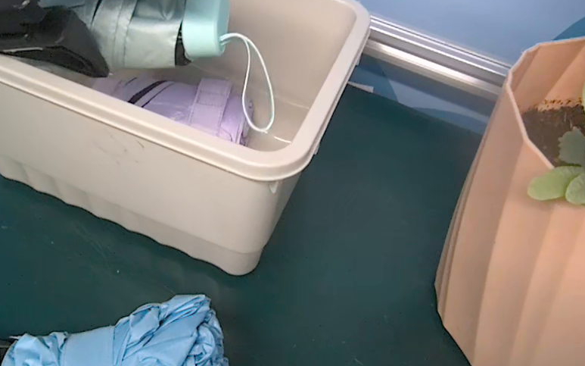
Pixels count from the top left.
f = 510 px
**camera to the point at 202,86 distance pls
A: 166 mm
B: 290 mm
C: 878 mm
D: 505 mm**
D

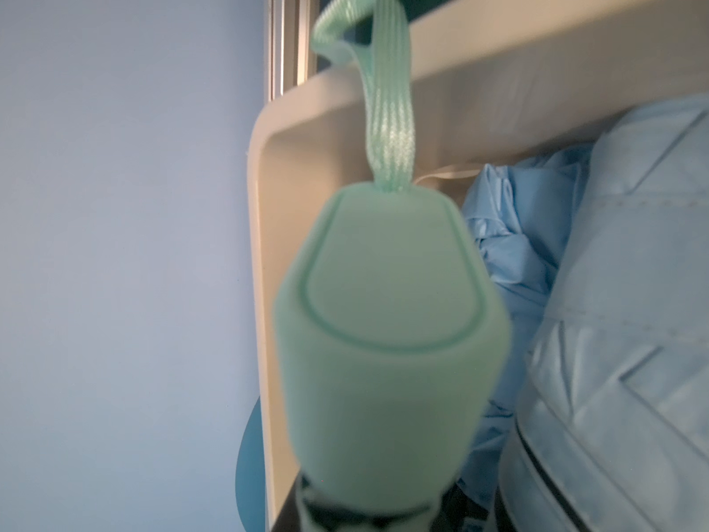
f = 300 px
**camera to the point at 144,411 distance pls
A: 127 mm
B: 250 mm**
B

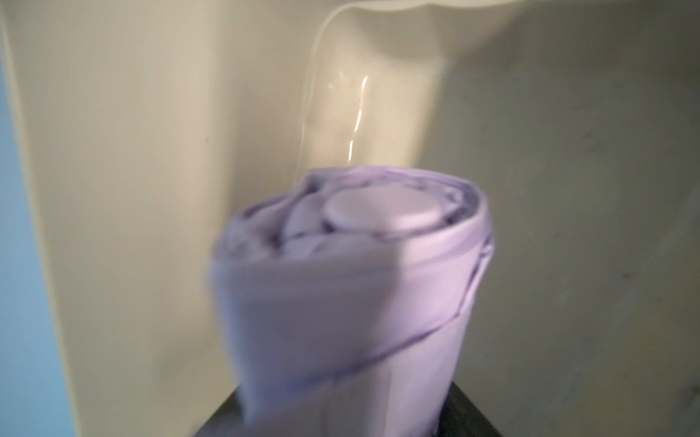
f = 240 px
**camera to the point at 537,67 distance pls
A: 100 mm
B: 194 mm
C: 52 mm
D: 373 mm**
A

